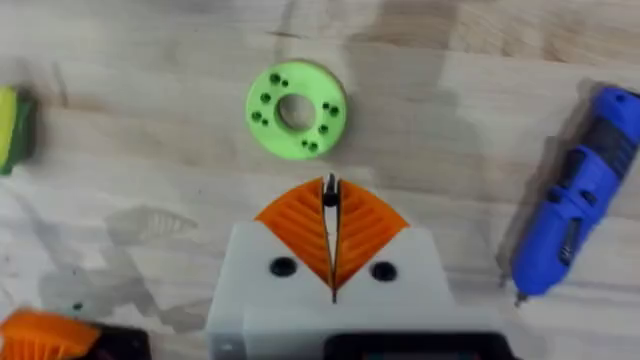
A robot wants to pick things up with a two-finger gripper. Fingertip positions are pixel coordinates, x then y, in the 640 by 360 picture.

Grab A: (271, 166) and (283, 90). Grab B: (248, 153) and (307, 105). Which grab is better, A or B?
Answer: B

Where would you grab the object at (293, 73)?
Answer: [[245, 76], [295, 107]]

